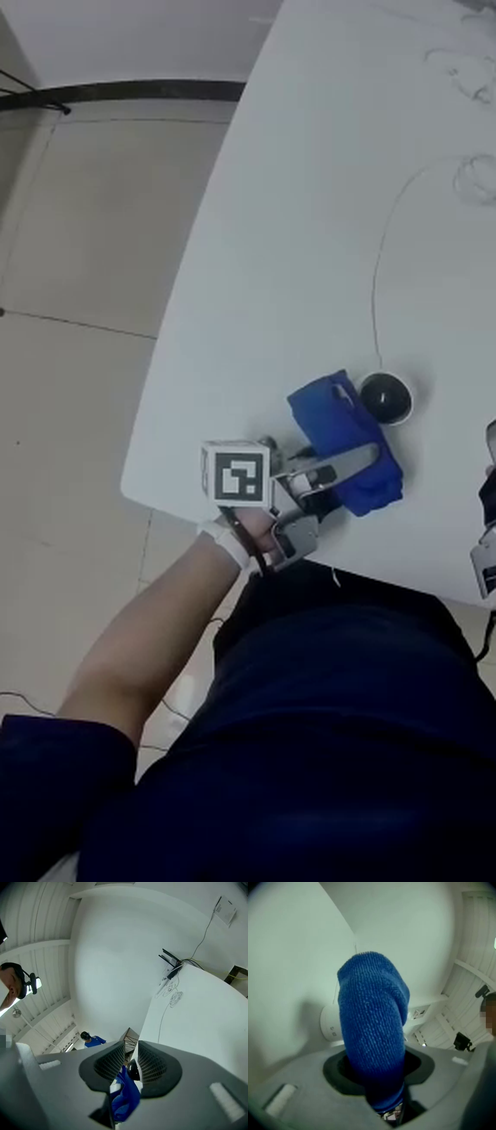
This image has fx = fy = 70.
distance from camera to point <151, 1044> ... 8.2 centimeters
point <123, 990>-point <167, 957> closer to camera ... Point <167, 957>
more remote of point <165, 974> and point <84, 1001> ... Point <84, 1001>
point <82, 983> depth (from camera) ... 152.7 centimeters
camera range to point <195, 1029> ... 15.0 centimeters
